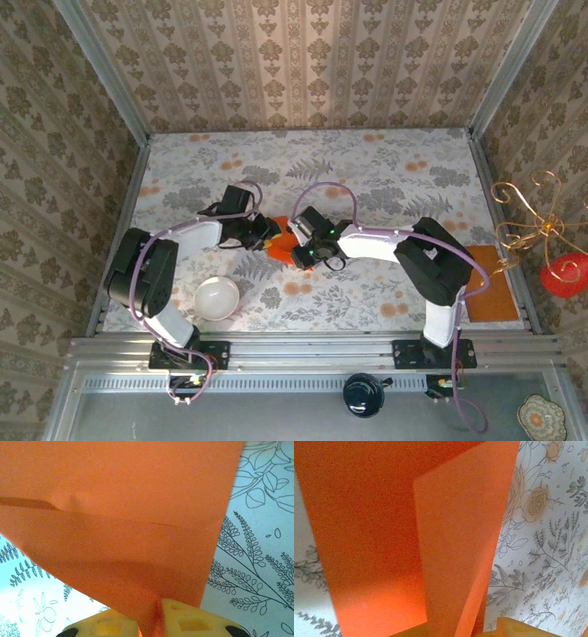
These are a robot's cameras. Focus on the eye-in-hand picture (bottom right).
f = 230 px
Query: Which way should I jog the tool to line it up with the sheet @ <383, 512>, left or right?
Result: Left
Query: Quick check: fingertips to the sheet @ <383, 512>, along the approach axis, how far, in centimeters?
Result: 1.8 cm
